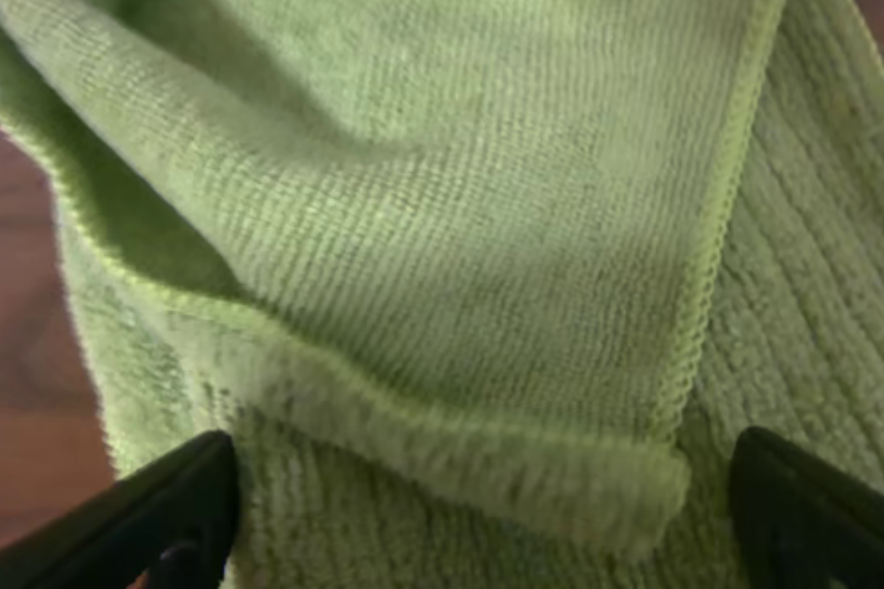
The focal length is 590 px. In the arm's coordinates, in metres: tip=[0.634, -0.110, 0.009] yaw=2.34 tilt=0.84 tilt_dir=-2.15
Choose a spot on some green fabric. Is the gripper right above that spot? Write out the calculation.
Green fabric: pixel (508, 219)
Going straight down, the gripper lands at: (476, 476)
Gap right in the picture ≈ 0.007 m
Gap up in the picture ≈ 0.042 m
Picture right, in the arm's axes = (cos(yaw), sin(yaw)) = (cos(2.34), sin(2.34)) = (-0.696, 0.718)
Picture up, in the arm's axes = (-sin(yaw), cos(yaw)) = (-0.718, -0.696)
Move = gap right × picture right + gap up × picture up = 0.007 × (-0.696, 0.718) + 0.042 × (-0.718, -0.696) = (-0.035, -0.024) m
Target = tip + move = (0.634, -0.110) + (-0.035, -0.024) = (0.599, -0.134) m
Distance to move = √((-0.035)² + (-0.024)²) = 0.042 m
Lined up (within 0.02 m)? 0.042 ≥ 0.02, so no
